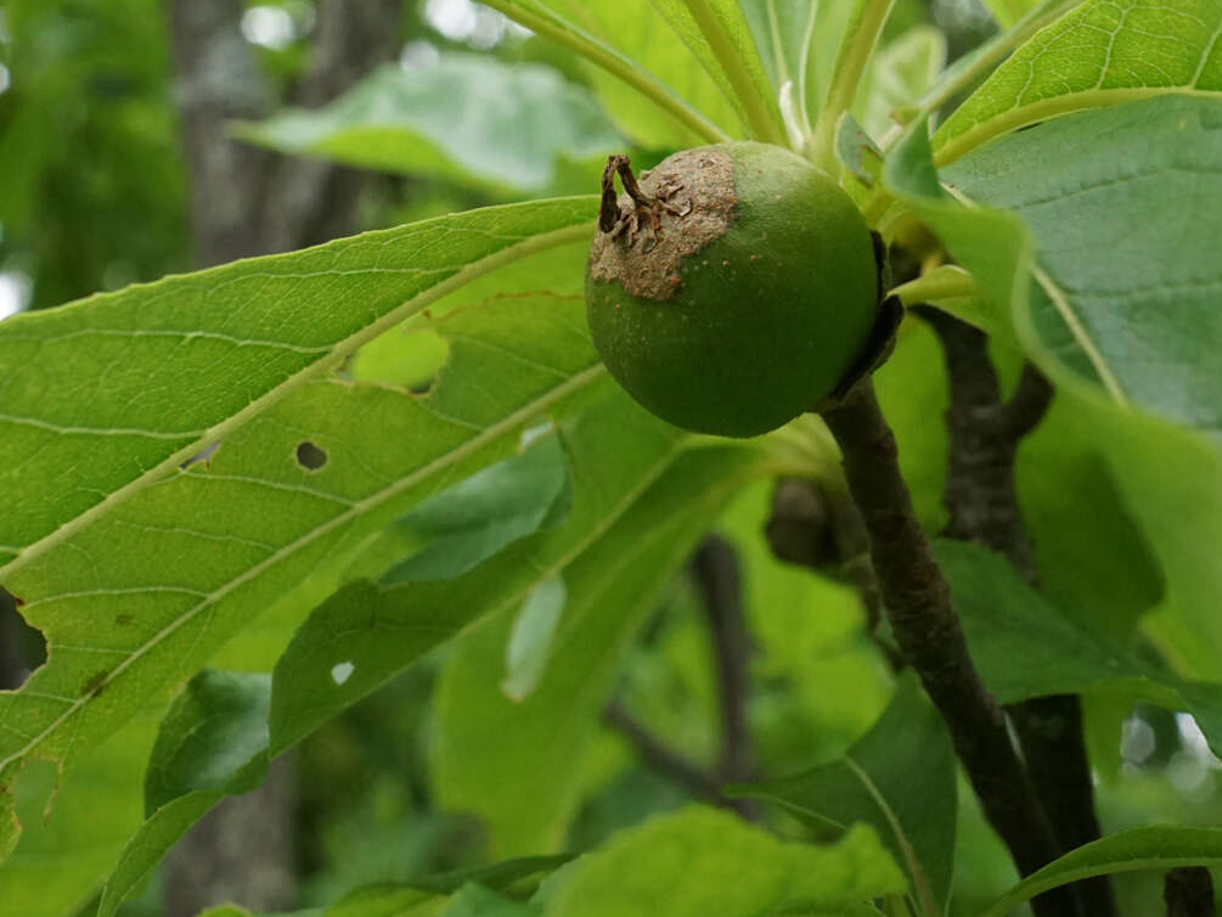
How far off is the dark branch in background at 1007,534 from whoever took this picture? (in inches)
About 12.1 in.
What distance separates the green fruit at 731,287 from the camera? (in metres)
About 0.231 m.
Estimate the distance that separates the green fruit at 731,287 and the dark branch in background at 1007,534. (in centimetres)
About 9.2 cm.
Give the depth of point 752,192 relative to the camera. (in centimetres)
About 23.6 cm.
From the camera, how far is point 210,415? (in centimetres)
About 25.8 cm.
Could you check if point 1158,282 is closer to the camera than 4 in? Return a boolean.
False
